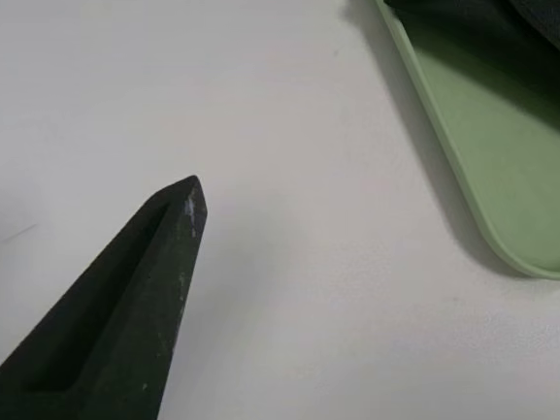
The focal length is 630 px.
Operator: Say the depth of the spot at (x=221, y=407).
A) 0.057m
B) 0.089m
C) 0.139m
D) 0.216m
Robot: D
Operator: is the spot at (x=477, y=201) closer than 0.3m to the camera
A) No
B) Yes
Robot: B
